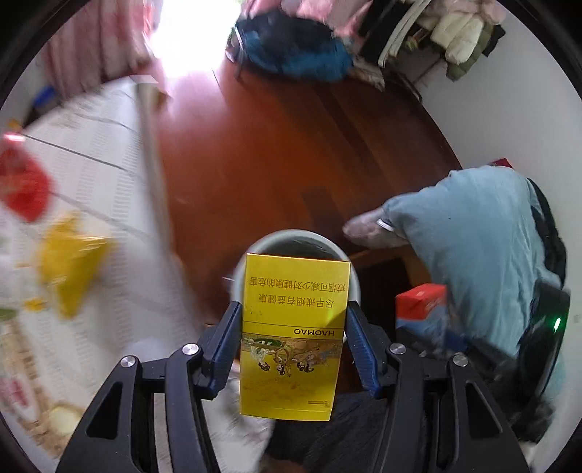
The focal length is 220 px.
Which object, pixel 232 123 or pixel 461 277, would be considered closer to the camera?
pixel 461 277

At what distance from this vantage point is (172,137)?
2.078ft

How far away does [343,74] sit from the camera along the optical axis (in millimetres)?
936

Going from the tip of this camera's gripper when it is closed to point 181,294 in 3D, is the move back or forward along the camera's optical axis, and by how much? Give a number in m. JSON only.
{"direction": "forward", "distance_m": 0.060}

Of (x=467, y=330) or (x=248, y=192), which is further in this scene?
(x=248, y=192)

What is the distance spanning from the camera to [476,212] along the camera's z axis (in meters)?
0.265

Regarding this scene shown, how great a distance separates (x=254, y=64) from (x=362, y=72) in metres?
0.737

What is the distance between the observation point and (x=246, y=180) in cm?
69.8

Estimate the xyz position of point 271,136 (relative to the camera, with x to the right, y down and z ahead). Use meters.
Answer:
(-0.082, -0.421, 0.777)

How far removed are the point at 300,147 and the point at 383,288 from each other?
609 millimetres

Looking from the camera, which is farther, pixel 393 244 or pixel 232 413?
pixel 393 244

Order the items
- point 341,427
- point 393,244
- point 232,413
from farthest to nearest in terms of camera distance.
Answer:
point 393,244, point 341,427, point 232,413

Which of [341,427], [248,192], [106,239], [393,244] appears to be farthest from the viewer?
[248,192]

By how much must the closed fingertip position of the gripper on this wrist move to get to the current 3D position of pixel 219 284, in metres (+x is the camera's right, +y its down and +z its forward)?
(-0.208, 0.069, 0.467)

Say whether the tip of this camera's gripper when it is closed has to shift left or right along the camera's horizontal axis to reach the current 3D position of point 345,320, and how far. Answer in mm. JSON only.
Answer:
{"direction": "right", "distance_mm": 27}

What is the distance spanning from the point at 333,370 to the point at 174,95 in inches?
40.70

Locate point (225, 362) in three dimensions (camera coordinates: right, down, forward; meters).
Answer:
(-0.027, 0.046, 0.077)

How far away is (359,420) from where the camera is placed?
0.230m

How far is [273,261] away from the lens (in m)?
0.111

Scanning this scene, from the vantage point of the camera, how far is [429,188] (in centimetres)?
32.4

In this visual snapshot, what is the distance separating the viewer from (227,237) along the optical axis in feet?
2.086

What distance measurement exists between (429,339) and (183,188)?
701 millimetres

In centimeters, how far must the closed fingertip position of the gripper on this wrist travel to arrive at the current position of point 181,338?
11.7

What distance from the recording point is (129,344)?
0.469ft

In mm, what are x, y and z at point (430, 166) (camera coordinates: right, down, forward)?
(888, -522, 1186)

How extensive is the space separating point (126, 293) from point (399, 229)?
0.400 metres
